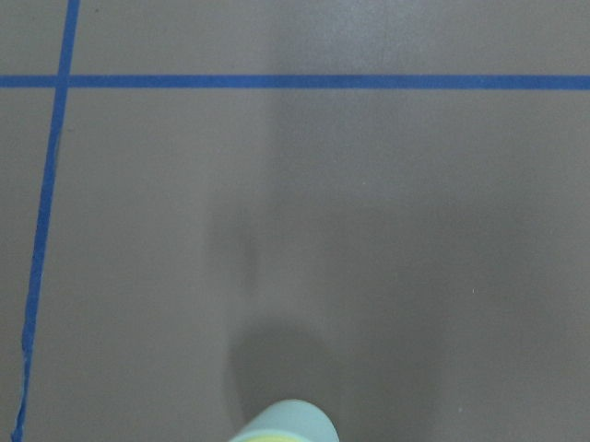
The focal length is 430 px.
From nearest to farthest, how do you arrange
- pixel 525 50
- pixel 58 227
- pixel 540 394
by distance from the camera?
pixel 540 394 → pixel 525 50 → pixel 58 227

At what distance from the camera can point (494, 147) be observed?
0.286 meters

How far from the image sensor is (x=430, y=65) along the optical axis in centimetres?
29.7

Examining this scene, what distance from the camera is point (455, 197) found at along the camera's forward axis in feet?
0.936

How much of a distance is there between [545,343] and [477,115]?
15.5cm

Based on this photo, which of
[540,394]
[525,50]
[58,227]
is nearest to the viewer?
[540,394]

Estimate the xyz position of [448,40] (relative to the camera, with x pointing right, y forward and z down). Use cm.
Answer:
(10.7, 29.8, -12.5)

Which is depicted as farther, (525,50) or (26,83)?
(26,83)

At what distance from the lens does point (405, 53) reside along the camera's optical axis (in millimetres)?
300

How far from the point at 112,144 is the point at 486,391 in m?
0.311

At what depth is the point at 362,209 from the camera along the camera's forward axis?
292 mm

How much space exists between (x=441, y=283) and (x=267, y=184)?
5.32 inches

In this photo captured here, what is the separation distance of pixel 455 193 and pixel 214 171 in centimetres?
16.8

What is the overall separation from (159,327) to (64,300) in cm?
7.5

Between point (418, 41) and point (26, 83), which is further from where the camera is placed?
point (26, 83)

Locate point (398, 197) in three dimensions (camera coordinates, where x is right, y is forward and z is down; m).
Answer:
(0.070, 0.290, -0.015)

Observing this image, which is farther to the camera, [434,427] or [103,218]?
[103,218]

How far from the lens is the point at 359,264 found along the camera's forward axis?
0.288 metres

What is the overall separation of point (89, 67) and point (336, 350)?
0.918ft

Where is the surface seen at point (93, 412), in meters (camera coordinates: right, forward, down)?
(-0.141, 0.296, 0.135)

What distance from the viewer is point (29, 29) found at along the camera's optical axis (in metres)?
0.338

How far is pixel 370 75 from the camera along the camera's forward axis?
30.1 cm

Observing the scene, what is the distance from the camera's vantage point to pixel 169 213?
1.007ft
